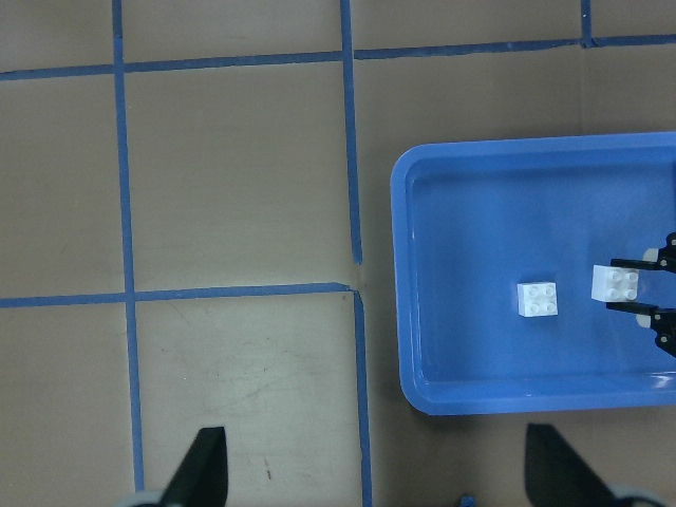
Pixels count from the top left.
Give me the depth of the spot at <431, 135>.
I'd estimate 50.9 centimeters.
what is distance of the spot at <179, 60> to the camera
It's about 51.6 centimeters away.
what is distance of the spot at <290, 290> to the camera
51.5 centimeters.
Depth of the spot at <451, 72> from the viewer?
50.8 centimeters, roughly.
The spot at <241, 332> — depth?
Close to 51.7 centimeters.
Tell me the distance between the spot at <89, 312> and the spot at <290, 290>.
Approximately 21.7 centimeters.
